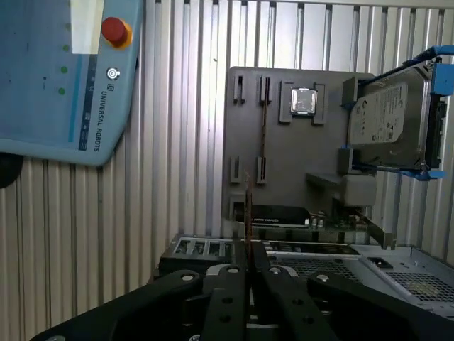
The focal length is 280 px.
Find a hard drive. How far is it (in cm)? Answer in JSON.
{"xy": [386, 124], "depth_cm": 29.9}
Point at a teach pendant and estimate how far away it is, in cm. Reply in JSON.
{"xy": [63, 85], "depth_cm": 36.5}
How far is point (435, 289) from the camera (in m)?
0.31
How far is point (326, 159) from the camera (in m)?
0.40
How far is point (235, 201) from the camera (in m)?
0.37
